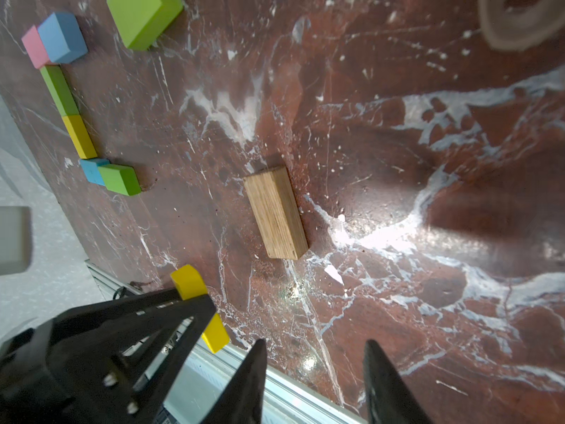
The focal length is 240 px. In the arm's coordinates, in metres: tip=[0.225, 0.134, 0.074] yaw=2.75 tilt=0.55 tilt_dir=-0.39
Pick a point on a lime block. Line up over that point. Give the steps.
Lime block: pixel (144, 19)
Spot straight below the gripper: (374, 254)
Error right in the picture ≈ -0.165 m
Error up in the picture ≈ 0.124 m
Picture right, in the arm's axes = (cos(yaw), sin(yaw)) = (cos(2.75), sin(2.75)) = (-0.924, 0.382)
Picture up, in the arm's axes = (-sin(yaw), cos(yaw)) = (-0.382, -0.924)
Move = error right × picture right + error up × picture up = -0.165 × (-0.924, 0.382) + 0.124 × (-0.382, -0.924) = (0.105, -0.178) m
New position = tip + move = (0.225, 0.134) + (0.105, -0.178) = (0.330, -0.044) m
Distance to move = √(0.105² + (-0.178)²) = 0.207 m
Lined up already (within 0.02 m)? 0.207 ≥ 0.02, so no
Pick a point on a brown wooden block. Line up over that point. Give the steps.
Brown wooden block: pixel (276, 213)
Spot straight below the gripper: (374, 254)
Error right in the picture ≈ -0.065 m
Error up in the picture ≈ 0.016 m
Picture right, in the arm's axes = (cos(yaw), sin(yaw)) = (cos(2.75), sin(2.75)) = (-0.924, 0.382)
Picture up, in the arm's axes = (-sin(yaw), cos(yaw)) = (-0.382, -0.924)
Move = error right × picture right + error up × picture up = -0.065 × (-0.924, 0.382) + 0.016 × (-0.382, -0.924) = (0.054, -0.040) m
New position = tip + move = (0.225, 0.134) + (0.054, -0.040) = (0.279, 0.094) m
Distance to move = √(0.054² + (-0.040)²) = 0.067 m
Lined up already (within 0.02 m)? 0.067 ≥ 0.02, so no
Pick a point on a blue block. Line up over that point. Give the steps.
Blue block: pixel (61, 36)
Spot straight below the gripper: (374, 254)
Error right in the picture ≈ -0.311 m
Error up in the picture ≈ 0.126 m
Picture right, in the arm's axes = (cos(yaw), sin(yaw)) = (cos(2.75), sin(2.75)) = (-0.924, 0.382)
Picture up, in the arm's axes = (-sin(yaw), cos(yaw)) = (-0.382, -0.924)
Move = error right × picture right + error up × picture up = -0.311 × (-0.924, 0.382) + 0.126 × (-0.382, -0.924) = (0.239, -0.235) m
New position = tip + move = (0.225, 0.134) + (0.239, -0.235) = (0.464, -0.101) m
Distance to move = √(0.239² + (-0.235)²) = 0.335 m
Lined up already (within 0.02 m)? 0.335 ≥ 0.02, so no
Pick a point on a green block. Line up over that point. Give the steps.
Green block: pixel (59, 90)
Spot straight below the gripper: (374, 254)
Error right in the picture ≈ -0.394 m
Error up in the picture ≈ 0.082 m
Picture right, in the arm's axes = (cos(yaw), sin(yaw)) = (cos(2.75), sin(2.75)) = (-0.924, 0.382)
Picture up, in the arm's axes = (-sin(yaw), cos(yaw)) = (-0.382, -0.924)
Move = error right × picture right + error up × picture up = -0.394 × (-0.924, 0.382) + 0.082 × (-0.382, -0.924) = (0.333, -0.226) m
New position = tip + move = (0.225, 0.134) + (0.333, -0.226) = (0.558, -0.092) m
Distance to move = √(0.333² + (-0.226)²) = 0.402 m
Lined up already (within 0.02 m)? 0.402 ≥ 0.02, so no
